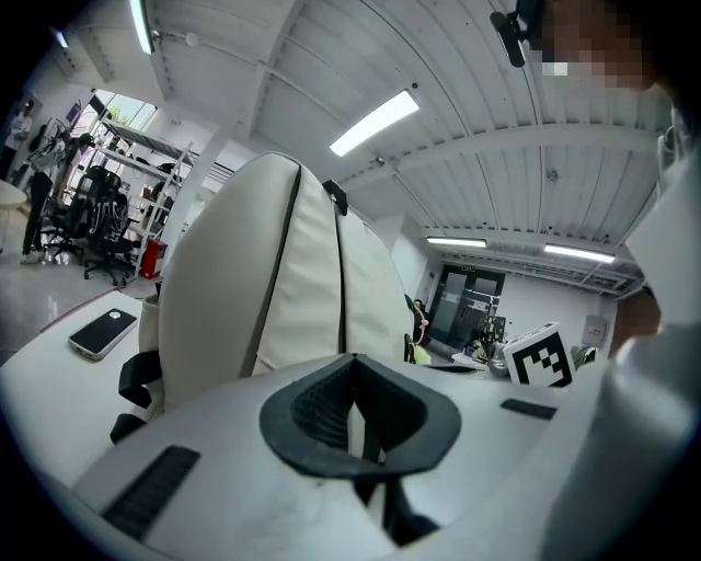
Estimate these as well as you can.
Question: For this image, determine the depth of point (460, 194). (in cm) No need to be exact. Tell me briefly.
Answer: Point (460, 194) appears at a camera distance of 217cm.

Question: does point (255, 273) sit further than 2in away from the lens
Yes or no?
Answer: yes

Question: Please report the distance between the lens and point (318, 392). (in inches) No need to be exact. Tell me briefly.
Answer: The range from the camera to point (318, 392) is 3in.

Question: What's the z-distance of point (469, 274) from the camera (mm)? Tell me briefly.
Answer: The range from the camera to point (469, 274) is 4230mm.

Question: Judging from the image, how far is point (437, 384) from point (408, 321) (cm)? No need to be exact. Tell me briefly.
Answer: Straight-line distance, point (437, 384) to point (408, 321): 19cm.

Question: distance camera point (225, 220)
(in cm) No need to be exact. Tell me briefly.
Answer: From the viewpoint of this photo, point (225, 220) is 11cm away.

